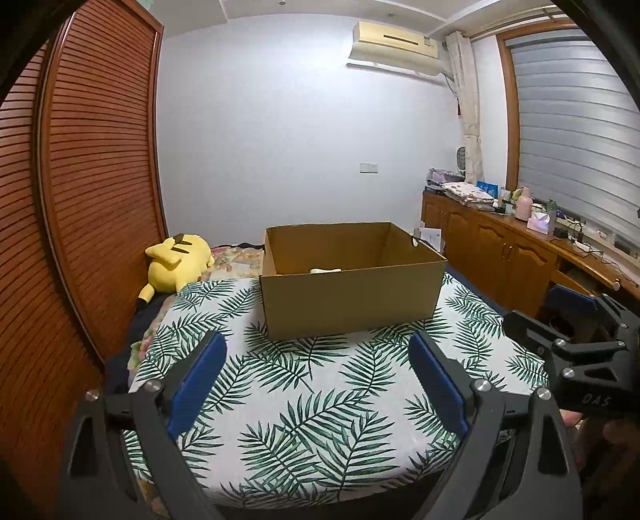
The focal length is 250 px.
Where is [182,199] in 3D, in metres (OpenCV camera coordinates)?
(-1.226, -0.597, 1.914)

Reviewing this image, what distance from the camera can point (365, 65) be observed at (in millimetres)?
1640

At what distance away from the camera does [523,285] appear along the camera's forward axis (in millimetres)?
1120

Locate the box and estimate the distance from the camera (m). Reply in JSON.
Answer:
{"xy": [352, 296], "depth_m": 0.368}

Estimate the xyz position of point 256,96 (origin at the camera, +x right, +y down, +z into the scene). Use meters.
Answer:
(-0.520, -1.413, 1.654)

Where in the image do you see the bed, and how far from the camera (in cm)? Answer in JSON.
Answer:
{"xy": [304, 404], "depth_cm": 27.7}

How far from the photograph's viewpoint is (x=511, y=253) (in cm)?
120.9

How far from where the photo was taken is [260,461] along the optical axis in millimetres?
197

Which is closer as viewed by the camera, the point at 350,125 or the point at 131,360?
the point at 131,360

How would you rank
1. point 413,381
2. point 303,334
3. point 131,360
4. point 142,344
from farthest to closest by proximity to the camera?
point 142,344 → point 131,360 → point 303,334 → point 413,381

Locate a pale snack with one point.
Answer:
(322, 271)

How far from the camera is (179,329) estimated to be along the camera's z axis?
1.306ft

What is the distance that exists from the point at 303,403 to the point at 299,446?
6.4 centimetres

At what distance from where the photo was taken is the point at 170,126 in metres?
1.60

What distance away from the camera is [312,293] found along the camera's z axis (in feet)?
1.16

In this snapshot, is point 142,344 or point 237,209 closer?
point 142,344

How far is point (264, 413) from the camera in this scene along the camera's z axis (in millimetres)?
261

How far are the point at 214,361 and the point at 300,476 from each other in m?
0.19

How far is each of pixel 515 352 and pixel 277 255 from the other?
0.55 metres

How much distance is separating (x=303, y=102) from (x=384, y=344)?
205.1cm
